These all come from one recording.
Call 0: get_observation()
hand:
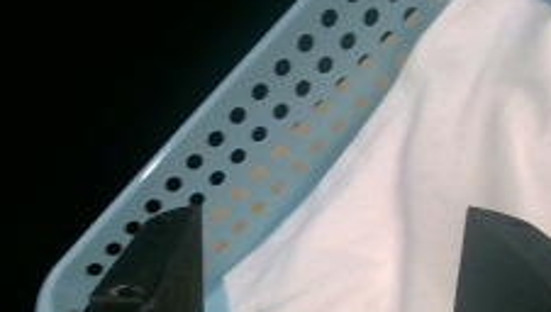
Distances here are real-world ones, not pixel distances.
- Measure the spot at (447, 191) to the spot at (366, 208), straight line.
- ~4 cm
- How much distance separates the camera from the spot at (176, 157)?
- ~25 cm
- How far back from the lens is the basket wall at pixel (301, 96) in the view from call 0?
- ~26 cm
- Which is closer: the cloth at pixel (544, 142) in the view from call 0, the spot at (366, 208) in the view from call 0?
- The cloth at pixel (544, 142) in the view from call 0
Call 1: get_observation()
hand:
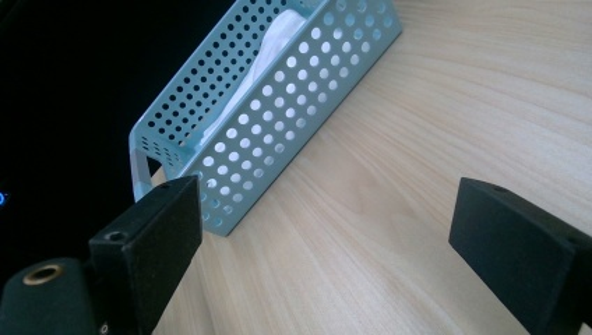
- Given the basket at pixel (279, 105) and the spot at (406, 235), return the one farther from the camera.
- The basket at pixel (279, 105)
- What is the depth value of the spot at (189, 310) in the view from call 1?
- ~28 cm
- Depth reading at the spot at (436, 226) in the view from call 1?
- ~18 cm
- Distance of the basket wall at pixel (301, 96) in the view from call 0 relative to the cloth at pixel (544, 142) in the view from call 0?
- ~11 cm
